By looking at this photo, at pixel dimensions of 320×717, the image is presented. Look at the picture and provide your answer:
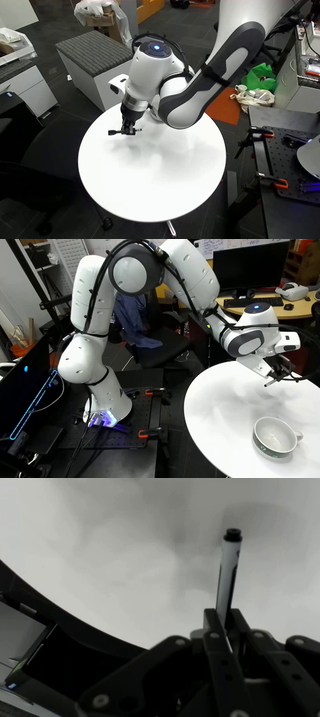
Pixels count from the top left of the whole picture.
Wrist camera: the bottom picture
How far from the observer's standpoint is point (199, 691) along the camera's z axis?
3.55 inches

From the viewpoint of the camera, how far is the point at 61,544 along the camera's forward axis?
285 millimetres

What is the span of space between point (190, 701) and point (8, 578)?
1.535 meters

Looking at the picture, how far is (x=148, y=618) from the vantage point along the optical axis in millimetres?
334

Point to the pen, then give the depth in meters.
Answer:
(228,568), 0.147 meters

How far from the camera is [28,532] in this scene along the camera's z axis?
283mm

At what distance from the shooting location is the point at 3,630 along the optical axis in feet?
4.434

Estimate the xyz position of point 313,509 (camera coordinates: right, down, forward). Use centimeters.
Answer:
(13.2, -7.6, 20.2)

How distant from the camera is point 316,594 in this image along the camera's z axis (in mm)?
256

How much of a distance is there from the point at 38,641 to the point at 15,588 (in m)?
0.390

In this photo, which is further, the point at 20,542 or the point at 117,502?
the point at 20,542

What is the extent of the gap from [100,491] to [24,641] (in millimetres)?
1360

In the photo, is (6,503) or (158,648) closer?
(158,648)

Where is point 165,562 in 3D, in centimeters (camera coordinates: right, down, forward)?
(0.7, -3.9, 26.9)

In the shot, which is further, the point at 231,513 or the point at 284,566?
the point at 284,566

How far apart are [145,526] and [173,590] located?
0.085 meters

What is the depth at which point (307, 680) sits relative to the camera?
0.084m

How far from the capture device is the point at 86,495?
0.240 meters
